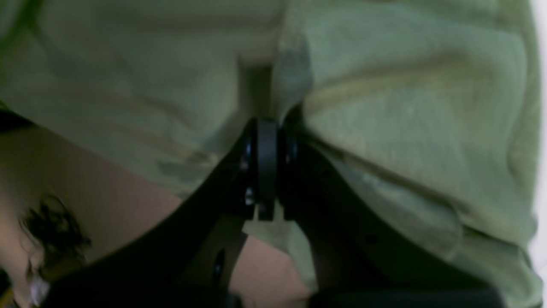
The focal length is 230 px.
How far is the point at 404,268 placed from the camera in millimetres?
51

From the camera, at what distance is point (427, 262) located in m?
0.052
